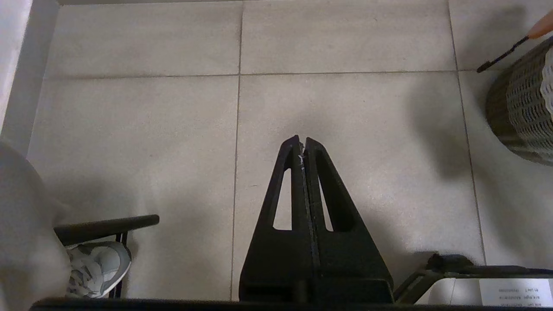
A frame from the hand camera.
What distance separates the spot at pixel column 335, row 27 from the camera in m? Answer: 0.804 meters.
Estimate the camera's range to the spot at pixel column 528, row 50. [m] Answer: 0.765 meters.
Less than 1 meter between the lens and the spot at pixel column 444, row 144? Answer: Yes.
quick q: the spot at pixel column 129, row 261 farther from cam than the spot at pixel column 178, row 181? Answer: No.
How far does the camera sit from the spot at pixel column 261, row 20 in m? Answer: 0.819 meters.
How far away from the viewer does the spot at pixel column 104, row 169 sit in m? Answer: 0.754 meters.
